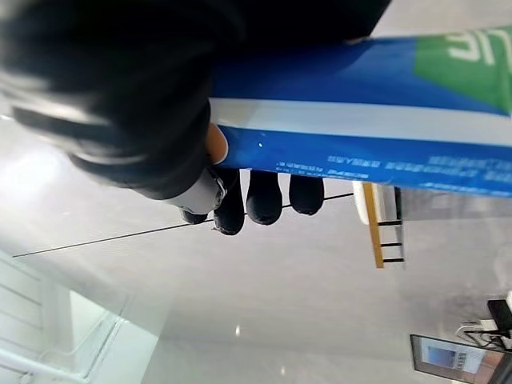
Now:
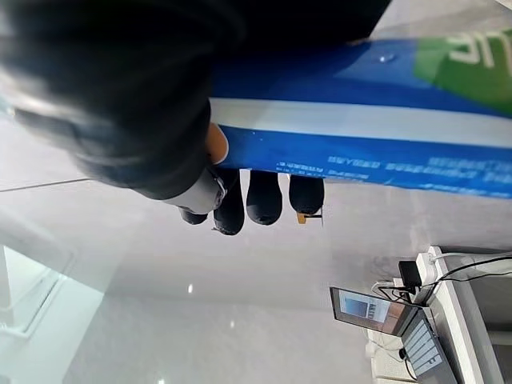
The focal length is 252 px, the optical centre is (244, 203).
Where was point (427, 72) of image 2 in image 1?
on the gripper
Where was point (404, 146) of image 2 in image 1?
on the gripper
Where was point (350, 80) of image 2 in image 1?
on the gripper
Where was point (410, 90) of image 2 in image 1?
on the gripper
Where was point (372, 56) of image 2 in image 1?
on the gripper
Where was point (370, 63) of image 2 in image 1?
on the gripper
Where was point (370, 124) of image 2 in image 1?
on the gripper
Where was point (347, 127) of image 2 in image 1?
on the gripper
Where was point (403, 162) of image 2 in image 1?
on the gripper
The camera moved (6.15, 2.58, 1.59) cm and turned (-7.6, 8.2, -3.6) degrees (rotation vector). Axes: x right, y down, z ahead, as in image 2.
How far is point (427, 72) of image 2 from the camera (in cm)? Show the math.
Same point in image 1: it moves with the camera, so can't triangulate
Depth by eye ≈ 6.8 cm
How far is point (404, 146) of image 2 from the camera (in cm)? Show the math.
Same point in image 1: it moves with the camera, so can't triangulate
Depth by eye ≈ 7.5 cm
